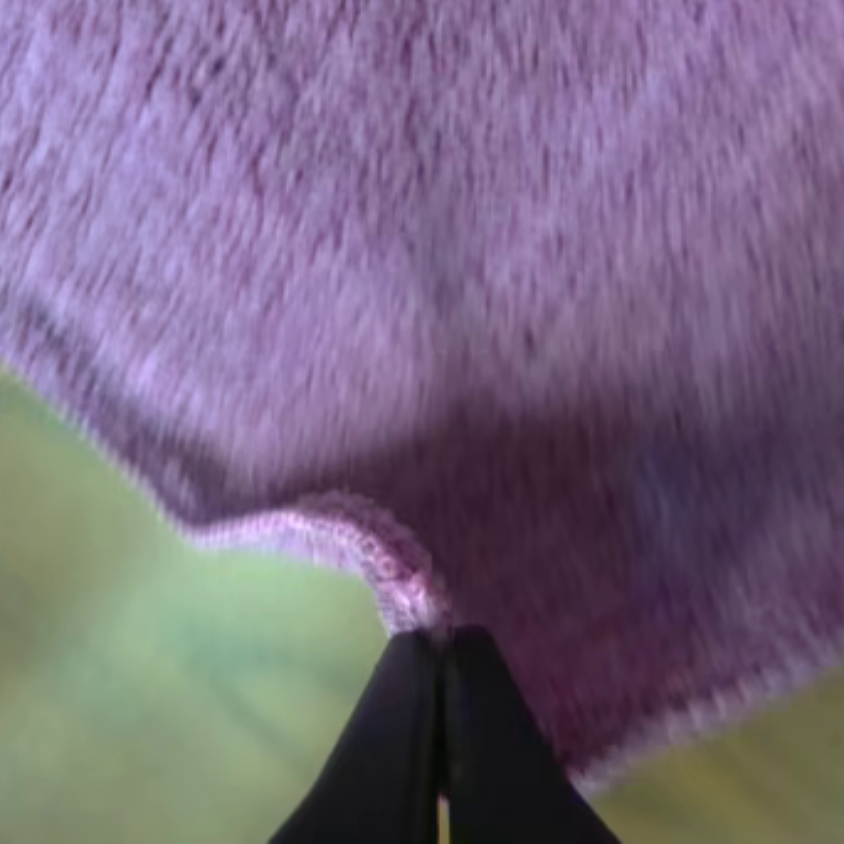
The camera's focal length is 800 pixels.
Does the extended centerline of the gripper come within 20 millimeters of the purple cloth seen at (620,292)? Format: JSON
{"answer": false}
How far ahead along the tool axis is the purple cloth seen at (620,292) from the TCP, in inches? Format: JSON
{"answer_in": 1.5}
